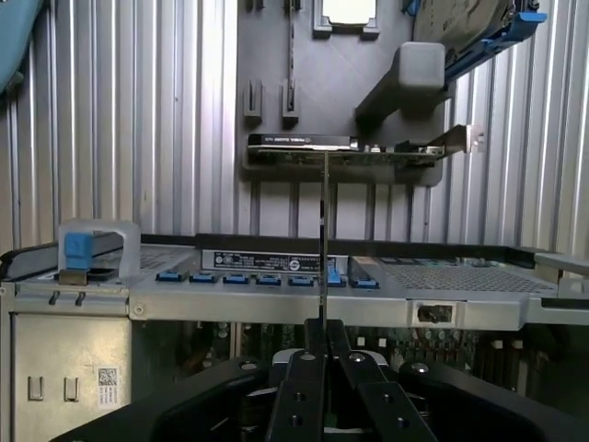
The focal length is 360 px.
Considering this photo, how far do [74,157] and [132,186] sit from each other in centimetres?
6.3

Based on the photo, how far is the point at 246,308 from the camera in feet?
0.66

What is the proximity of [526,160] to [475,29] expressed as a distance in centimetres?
19.0

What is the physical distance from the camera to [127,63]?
35.3 cm

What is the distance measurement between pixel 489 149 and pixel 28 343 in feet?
1.37

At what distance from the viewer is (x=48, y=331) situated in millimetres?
201

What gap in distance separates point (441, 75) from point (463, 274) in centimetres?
15.2

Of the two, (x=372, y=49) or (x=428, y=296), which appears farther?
(x=372, y=49)

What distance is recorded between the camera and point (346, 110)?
1.172 ft

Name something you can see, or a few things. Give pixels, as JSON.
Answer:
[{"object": "ram", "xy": [322, 239]}]

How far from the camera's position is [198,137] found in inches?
14.18

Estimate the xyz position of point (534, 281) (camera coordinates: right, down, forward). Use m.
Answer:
(0.180, 0.042, 0.269)

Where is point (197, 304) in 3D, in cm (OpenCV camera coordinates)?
(-5.4, 4.4, 20.1)

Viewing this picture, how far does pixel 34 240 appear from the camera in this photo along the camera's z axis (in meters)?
0.36

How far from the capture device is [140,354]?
222 millimetres

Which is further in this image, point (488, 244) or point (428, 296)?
point (488, 244)

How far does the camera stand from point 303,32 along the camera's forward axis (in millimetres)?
351

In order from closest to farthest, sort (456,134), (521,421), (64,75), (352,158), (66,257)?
(521,421) → (66,257) → (456,134) → (352,158) → (64,75)
